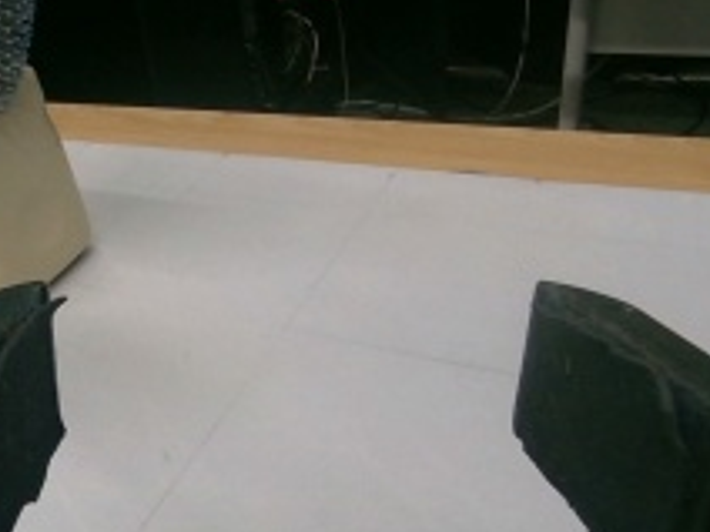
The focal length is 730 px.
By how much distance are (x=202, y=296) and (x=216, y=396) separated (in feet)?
0.239

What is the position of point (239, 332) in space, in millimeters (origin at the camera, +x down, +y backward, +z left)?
(31, -333, 54)

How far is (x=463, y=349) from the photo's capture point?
0.311 meters

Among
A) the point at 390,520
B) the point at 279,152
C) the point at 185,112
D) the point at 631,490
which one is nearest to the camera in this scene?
the point at 631,490

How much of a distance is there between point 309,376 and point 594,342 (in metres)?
0.222

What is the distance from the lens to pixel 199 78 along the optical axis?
1.792m

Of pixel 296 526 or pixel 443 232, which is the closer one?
pixel 296 526

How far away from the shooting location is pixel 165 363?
0.320 meters

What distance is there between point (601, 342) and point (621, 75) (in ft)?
6.911

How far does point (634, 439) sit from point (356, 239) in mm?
305

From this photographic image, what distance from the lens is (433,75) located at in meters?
1.812

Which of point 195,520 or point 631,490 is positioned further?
point 195,520

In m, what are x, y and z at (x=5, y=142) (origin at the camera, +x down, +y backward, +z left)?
(-0.060, -0.327, 0.166)

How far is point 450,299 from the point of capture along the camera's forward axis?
33.9cm

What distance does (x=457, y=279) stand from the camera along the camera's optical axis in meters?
0.351

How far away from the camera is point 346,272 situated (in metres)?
0.362

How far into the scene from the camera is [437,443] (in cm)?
27.2

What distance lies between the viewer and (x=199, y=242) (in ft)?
1.310

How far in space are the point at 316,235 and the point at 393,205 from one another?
4.7 centimetres

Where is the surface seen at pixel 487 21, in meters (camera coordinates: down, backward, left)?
(-0.538, -1.719, -0.281)

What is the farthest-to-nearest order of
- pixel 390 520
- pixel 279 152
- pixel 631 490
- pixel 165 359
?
pixel 279 152
pixel 165 359
pixel 390 520
pixel 631 490

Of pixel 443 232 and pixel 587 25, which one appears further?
pixel 587 25
